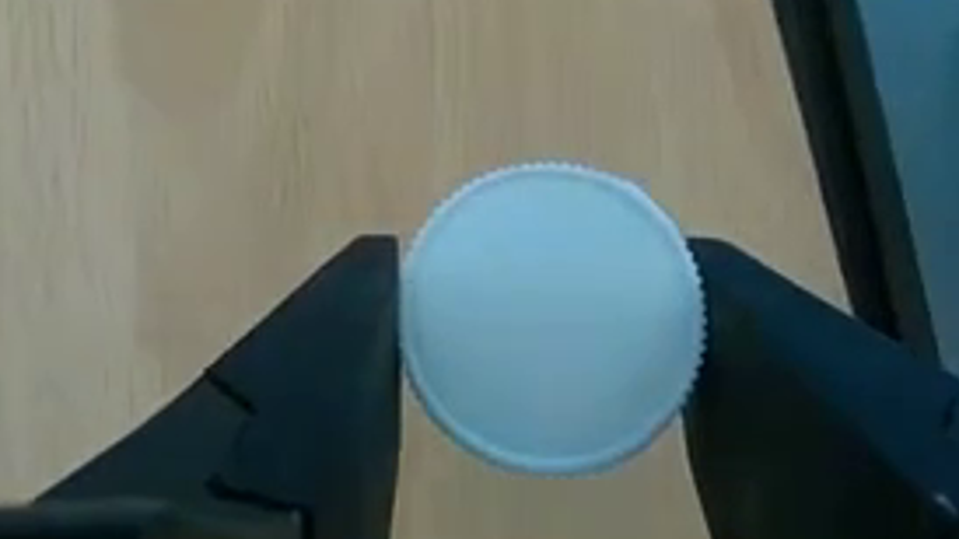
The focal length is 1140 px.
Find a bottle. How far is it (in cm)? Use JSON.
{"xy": [554, 316], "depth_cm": 9.5}
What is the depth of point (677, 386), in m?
0.093
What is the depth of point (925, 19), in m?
1.098
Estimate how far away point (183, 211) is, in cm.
17.5
